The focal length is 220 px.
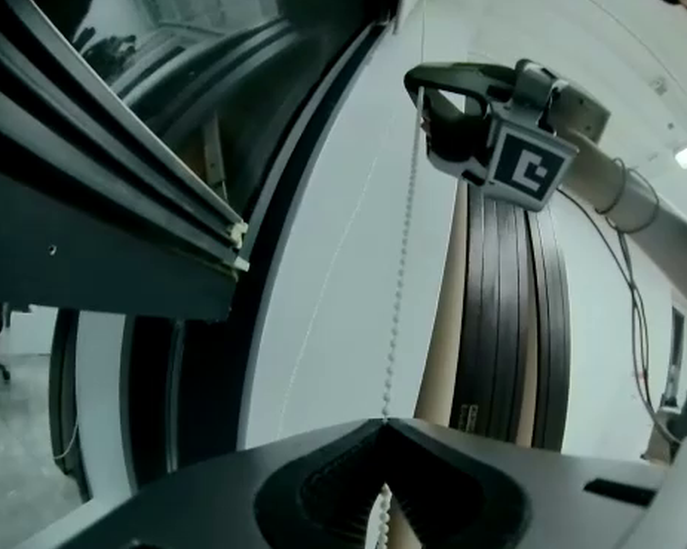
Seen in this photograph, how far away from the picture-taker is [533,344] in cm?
44.1

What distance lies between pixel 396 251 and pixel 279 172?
0.211 metres

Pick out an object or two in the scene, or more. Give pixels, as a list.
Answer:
- chain rises (402,255)
- bead chain (382,512)

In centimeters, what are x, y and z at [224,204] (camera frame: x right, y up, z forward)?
(-13.4, 8.1, 24.4)

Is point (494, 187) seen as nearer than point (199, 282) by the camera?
Yes

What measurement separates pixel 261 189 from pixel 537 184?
0.305m

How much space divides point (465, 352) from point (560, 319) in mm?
391

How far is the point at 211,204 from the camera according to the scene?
224 millimetres

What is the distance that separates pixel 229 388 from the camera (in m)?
0.285

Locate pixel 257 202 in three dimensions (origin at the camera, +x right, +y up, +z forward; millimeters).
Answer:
(-115, 96, 294)

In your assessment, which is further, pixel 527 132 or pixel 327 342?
pixel 327 342

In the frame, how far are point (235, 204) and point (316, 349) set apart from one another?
23.1cm

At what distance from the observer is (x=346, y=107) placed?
16.49 inches

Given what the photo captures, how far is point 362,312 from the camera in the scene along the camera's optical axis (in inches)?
12.60

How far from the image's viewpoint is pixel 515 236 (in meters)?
0.509

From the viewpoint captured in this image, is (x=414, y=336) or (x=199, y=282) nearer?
(x=199, y=282)

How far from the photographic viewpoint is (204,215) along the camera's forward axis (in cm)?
21.5

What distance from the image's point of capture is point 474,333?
0.366 m
